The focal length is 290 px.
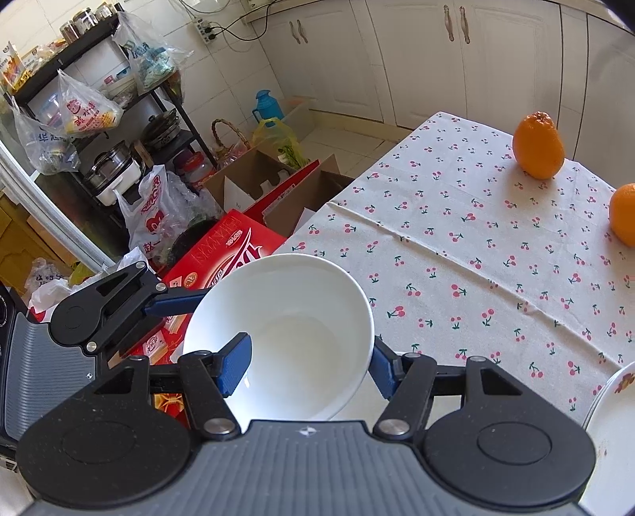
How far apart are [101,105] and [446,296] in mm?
1243

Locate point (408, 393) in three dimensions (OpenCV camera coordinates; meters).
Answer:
(0.027, 0.032, 0.070)

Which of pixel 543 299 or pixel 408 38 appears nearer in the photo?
pixel 543 299

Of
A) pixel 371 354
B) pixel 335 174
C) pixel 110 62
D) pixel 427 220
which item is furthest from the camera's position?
pixel 110 62

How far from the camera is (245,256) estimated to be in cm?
60.0

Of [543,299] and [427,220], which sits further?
[427,220]

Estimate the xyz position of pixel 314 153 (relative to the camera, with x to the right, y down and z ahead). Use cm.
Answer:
(3.9, -65.0, 152.0)

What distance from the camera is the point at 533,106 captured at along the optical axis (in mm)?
652

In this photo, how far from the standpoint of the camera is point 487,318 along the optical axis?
9.61 inches

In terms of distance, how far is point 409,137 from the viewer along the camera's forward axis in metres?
0.436

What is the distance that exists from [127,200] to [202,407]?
4.476 feet

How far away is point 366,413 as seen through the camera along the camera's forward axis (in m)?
0.235

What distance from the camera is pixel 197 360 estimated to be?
8.9cm

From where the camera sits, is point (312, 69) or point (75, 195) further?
point (312, 69)

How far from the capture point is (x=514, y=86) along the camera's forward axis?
0.654 metres

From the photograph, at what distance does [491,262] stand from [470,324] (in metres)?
0.077

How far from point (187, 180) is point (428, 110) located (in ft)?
3.868

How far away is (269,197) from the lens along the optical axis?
2.681 feet

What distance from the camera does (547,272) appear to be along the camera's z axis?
0.241 meters

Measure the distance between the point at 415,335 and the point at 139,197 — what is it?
1.258m

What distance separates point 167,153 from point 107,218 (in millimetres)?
416

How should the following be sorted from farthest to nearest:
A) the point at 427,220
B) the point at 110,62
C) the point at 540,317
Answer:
the point at 110,62 → the point at 427,220 → the point at 540,317

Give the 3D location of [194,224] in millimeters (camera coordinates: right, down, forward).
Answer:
(-413, -176, 1017)
